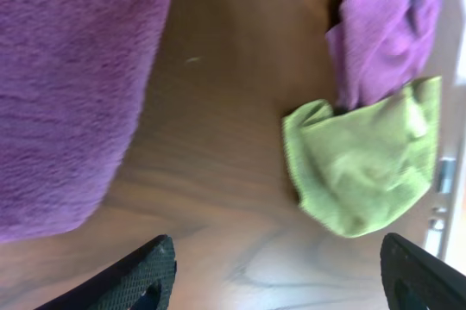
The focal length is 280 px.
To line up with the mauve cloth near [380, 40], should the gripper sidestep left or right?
right
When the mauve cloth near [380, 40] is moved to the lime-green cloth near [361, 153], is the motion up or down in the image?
down
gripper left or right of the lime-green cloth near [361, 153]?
left
